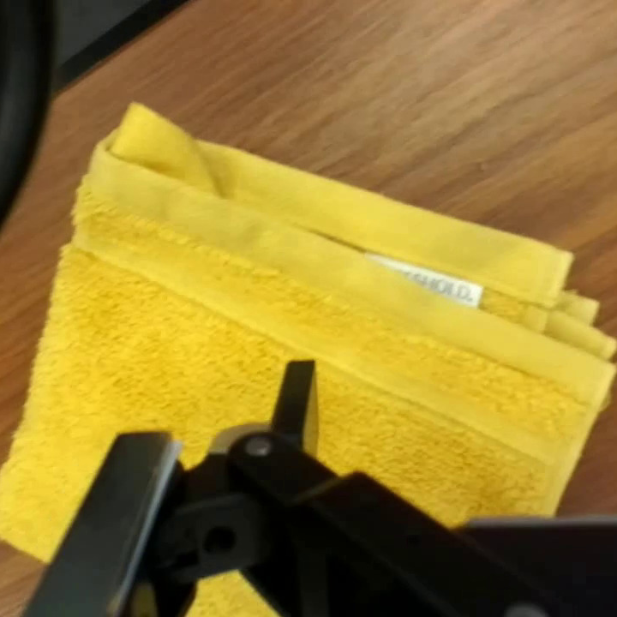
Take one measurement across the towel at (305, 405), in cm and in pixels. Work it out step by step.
Physical size ≈ 17.8 cm
Edges: (47, 317), (561, 493)
Size in pixels = √((561 − 47)² + (493 − 317)²) = 543 px
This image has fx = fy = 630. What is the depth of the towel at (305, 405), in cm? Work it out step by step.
Depth = focal length × physical size ÷ size in pixels = 630 × 17.8 ÷ 543 = 20.7 cm
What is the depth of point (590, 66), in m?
0.21
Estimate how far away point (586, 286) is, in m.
0.22
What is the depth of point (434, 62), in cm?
22.1
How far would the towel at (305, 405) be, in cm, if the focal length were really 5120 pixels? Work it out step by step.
Depth = focal length × physical size ÷ size in pixels = 5120 × 17.8 ÷ 543 = 167.8 cm
